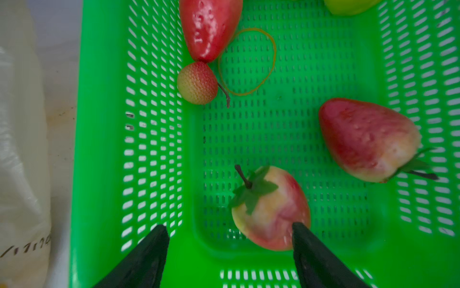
Query: If you guide a person sharing the camera's view toward the bigger red strawberry near 366,139 by clock directions, with 12 straight ahead, is it closer to 3 o'clock or 9 o'clock?
Result: 3 o'clock
Query: A crop window is centered on the little round bumpy fruit near 196,83. To re-center it on the small pale strawberry near 271,212, which way should it slide, left or right?
Result: Right
Query: Suppose a robot labels objects in order along a horizontal pass, and the bigger red strawberry near 366,139 gets an earlier label than the small pale strawberry near 271,212. Did it start at the right or left?
Result: Right
Query: In a left-to-right scan of the image, is the green basket near 99,125 met after or before the midpoint?
Result: Before
